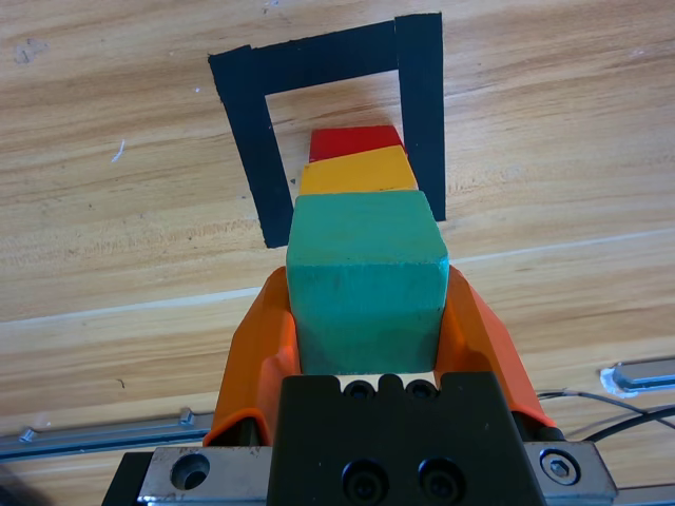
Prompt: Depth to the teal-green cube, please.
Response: That's 10.7 centimeters.

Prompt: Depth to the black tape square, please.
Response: That's 20.0 centimeters.

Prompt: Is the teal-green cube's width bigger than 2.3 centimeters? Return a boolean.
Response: true

